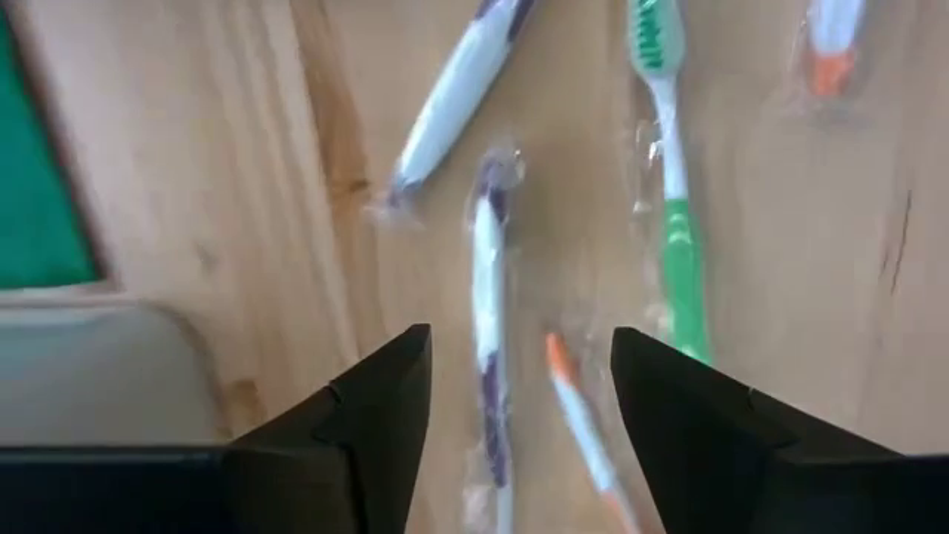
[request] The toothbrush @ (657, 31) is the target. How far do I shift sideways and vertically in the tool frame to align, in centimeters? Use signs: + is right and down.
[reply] 4.0, -7.3
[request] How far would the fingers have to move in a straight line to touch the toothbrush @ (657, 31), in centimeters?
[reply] 9.7
